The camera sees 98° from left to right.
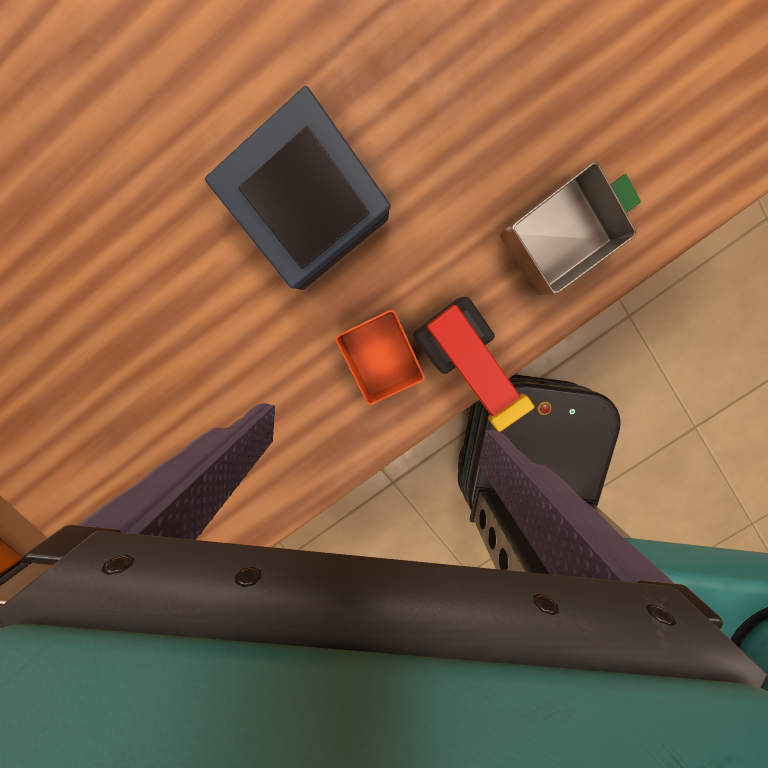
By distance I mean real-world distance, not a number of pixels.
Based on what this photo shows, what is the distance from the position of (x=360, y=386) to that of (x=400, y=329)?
111mm

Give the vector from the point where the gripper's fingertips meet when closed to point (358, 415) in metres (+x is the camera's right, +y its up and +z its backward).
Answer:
(-0.042, -0.023, -0.378)

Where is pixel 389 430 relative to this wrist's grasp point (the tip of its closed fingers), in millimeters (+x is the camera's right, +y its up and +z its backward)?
(12, -51, -385)

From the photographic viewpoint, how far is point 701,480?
4.943ft

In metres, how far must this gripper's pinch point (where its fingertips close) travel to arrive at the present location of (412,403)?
0.379

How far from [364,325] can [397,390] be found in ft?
0.399

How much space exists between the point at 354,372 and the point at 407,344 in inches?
3.74

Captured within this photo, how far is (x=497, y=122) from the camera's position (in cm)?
49.1

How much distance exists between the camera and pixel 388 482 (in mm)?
1488

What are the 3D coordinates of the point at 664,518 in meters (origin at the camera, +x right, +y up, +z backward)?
(1.303, -0.625, -1.546)

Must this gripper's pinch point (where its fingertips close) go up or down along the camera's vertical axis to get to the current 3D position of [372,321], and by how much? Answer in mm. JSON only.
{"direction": "up", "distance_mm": 134}

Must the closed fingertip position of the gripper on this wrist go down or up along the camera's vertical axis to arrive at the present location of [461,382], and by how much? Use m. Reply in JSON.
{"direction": "up", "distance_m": 0.034}

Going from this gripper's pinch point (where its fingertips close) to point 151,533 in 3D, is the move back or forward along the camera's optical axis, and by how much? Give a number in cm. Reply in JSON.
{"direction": "back", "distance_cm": 11.5}

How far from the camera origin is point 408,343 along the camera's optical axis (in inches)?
19.83

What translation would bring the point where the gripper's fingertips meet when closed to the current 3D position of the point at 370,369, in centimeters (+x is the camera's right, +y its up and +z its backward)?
(-2.0, 5.6, -35.8)

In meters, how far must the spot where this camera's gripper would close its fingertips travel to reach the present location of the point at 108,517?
0.137

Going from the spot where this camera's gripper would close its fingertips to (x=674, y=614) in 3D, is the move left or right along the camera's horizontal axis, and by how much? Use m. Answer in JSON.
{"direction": "right", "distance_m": 0.062}

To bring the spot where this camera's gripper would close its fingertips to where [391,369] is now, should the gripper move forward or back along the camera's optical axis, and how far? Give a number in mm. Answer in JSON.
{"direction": "forward", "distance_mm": 359}

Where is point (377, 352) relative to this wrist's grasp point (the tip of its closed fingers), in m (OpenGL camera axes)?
(-0.008, 0.085, -0.352)

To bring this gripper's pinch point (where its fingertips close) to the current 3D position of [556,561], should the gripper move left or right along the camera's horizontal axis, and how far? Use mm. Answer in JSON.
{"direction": "right", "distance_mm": 65}
